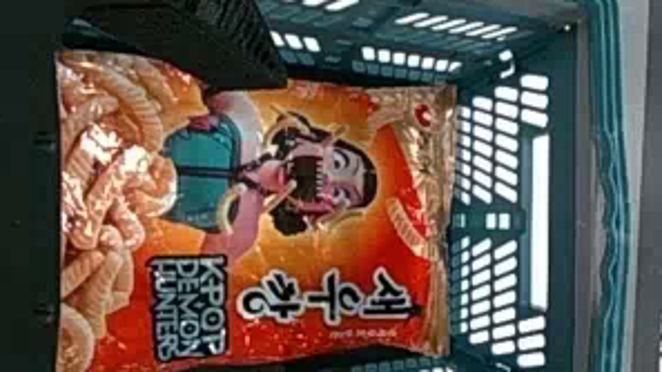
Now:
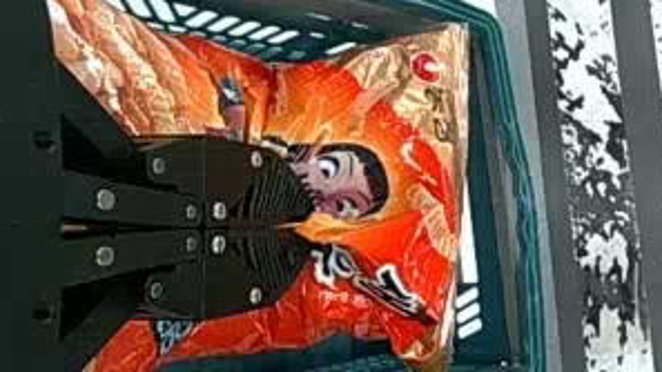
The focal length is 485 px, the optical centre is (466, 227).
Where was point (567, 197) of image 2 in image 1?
out of view
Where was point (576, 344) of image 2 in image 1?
[651, 337]
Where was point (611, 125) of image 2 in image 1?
out of view
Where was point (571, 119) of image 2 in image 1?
out of view
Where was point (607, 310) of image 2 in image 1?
out of view
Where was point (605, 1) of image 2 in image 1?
out of view
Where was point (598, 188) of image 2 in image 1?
out of view
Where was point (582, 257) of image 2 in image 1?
out of view
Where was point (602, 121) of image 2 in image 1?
out of view
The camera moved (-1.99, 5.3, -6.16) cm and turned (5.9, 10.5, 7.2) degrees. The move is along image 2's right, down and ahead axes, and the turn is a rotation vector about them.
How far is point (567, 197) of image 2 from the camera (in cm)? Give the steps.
In image 1: out of view, so can't triangulate
Estimated depth ~ 169.0 cm
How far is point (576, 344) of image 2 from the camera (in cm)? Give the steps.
In image 1: (651, 337)
Lens distortion: small
Without the rotation = (651, 337) rotated by (-5.9, -10.5, -7.2) degrees = (573, 365)
Shift in y = 365 - 344 = 21 px
Pixels from centre = 365 - 227 = 138 px
Depth = (focal length * move down - pixels from centre * move ahead) / shift = (485 * 5.3 - 138 * (-6.16)) / 21 = (2570.5 - (-850.08)) / 21 = 3420.58 / 21 = 162.9 cm
